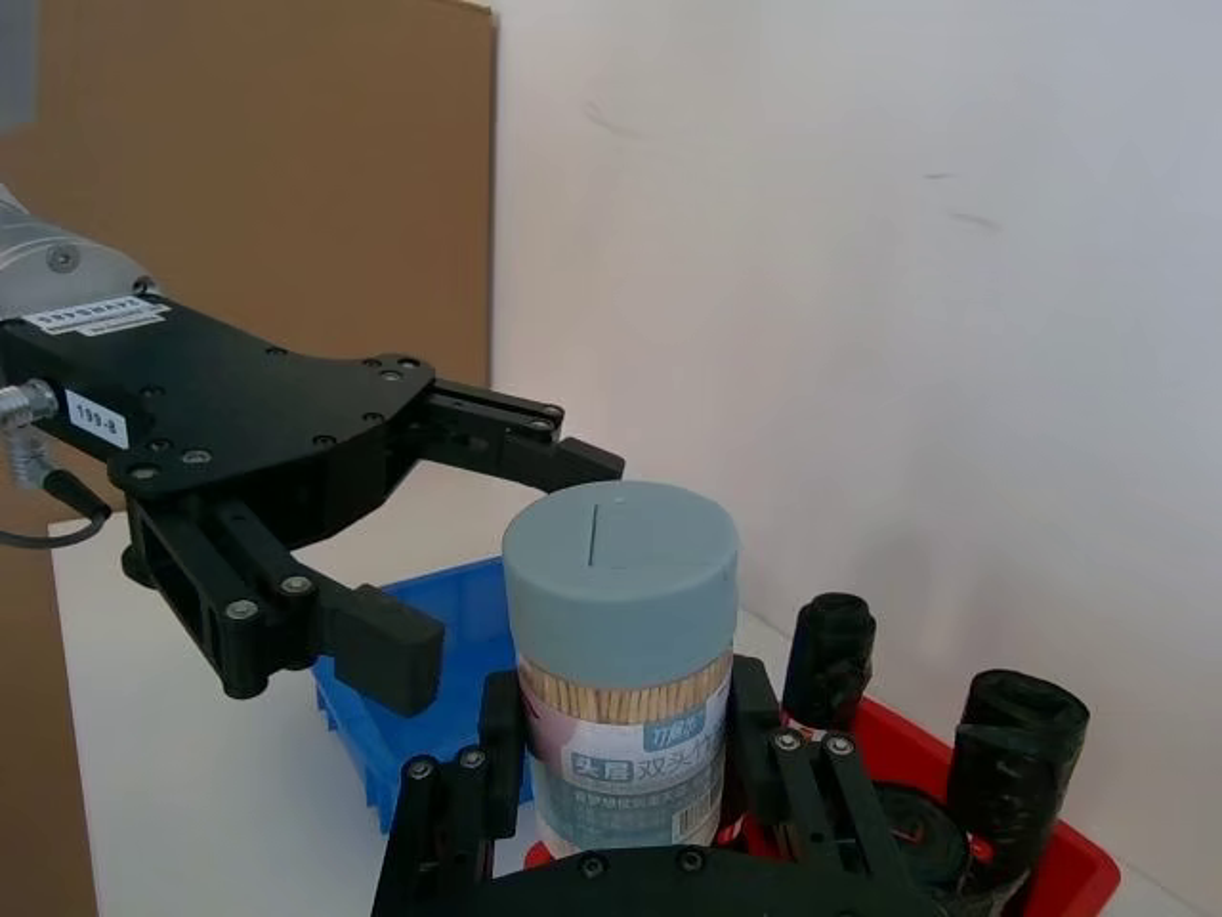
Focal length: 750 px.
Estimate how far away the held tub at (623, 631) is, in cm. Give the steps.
True span ≈ 4.0 cm
Opposite edges: (519, 674), (730, 657)
Span in the image = √((730 - 519)² + (674 - 657)²) = 212 px
Depth = focal length × true span / span in the image = 750 × 4.0 / 212 = 14.2 cm
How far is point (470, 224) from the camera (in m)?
0.869
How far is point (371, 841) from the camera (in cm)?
42.0
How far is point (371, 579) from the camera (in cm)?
66.8
